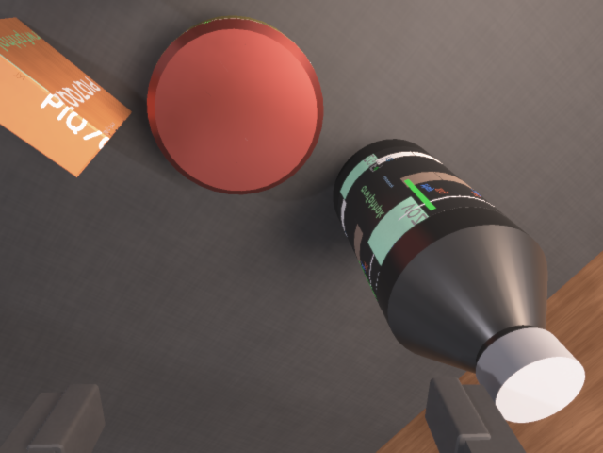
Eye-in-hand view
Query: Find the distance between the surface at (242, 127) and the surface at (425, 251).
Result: 0.11 meters
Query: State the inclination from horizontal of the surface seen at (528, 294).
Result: 55°
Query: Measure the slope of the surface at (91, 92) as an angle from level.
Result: 90°
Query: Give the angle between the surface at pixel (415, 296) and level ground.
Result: 55°
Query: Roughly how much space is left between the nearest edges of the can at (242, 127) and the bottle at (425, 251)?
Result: 0.03 meters
